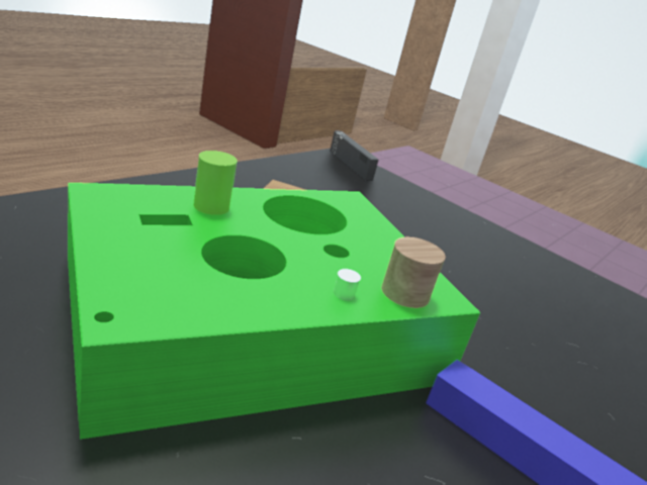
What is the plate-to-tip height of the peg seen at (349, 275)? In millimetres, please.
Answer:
11 mm.
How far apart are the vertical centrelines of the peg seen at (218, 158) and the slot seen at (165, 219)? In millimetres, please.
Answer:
34 mm.
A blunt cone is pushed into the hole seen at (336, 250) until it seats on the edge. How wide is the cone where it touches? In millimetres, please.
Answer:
16 mm.
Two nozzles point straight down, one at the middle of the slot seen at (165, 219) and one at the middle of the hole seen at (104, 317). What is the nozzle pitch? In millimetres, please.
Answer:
92 mm.
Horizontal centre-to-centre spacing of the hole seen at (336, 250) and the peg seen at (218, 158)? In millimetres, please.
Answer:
79 mm.
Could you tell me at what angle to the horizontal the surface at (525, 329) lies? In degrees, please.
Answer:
0 deg.
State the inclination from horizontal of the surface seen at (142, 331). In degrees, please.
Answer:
0 deg.
